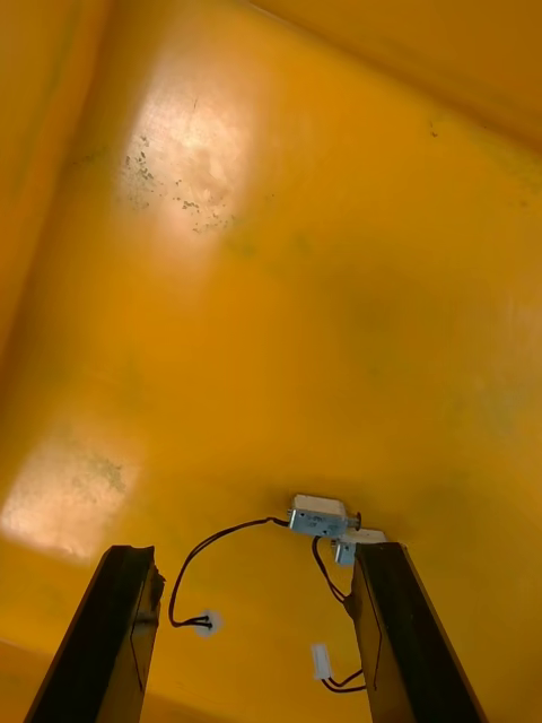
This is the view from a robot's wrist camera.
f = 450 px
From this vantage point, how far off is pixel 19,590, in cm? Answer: Approximately 18.9 centimetres
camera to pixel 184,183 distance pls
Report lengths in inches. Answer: Approximately 5.8 inches
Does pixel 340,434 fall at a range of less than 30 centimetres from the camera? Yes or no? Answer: Yes
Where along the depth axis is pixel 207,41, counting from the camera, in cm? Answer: Approximately 13.8 centimetres
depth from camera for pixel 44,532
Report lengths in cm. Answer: Approximately 18.2 centimetres
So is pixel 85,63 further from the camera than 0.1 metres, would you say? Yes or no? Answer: Yes
